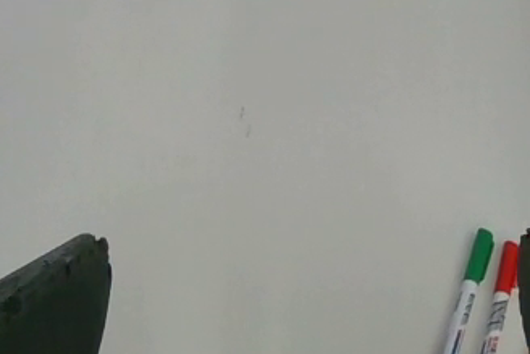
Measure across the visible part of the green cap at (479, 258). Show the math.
Real size ≈ 3.7 cm
Endpoints: (473, 280), (487, 230)
Size in pixels = sqrt((487 - 473)^2 + (280 - 230)^2) = 52 px
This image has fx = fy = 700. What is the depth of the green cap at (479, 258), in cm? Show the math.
Depth = focal length * real size / size in pixels = 700 * 3.7 / 52 = 49.8 cm
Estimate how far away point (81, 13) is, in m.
0.547
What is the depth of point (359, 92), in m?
0.547
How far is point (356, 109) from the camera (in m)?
0.537
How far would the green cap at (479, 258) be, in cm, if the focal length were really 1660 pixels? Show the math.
Depth = focal length * real size / size in pixels = 1660 * 3.7 / 52 = 118.1 cm
